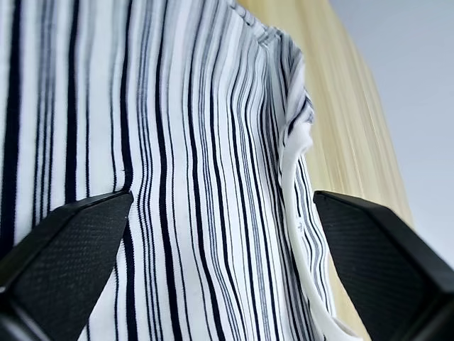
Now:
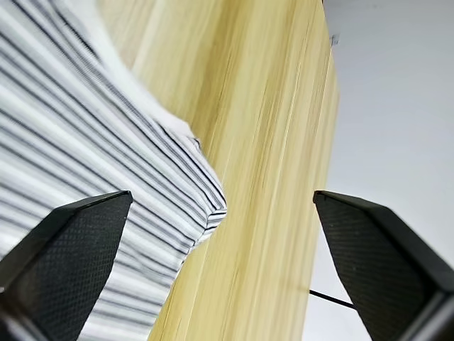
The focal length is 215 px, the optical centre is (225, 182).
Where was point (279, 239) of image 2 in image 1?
hidden
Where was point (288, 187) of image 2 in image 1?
hidden
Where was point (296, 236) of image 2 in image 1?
hidden
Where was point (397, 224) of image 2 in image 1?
on the gripper
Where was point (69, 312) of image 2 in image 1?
on the gripper
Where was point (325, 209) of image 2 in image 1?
on the gripper
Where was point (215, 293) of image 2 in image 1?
out of view
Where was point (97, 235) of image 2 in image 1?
on the gripper
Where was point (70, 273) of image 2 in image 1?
on the gripper
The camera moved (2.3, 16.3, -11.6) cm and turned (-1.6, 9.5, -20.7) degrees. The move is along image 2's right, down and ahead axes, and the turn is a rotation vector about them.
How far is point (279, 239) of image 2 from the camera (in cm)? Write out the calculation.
Same point in image 1: hidden, so can't triangulate
Depth by eye: about 46.6 cm
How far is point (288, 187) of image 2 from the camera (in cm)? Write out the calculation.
Same point in image 1: hidden, so can't triangulate
Depth by eye: about 48.9 cm
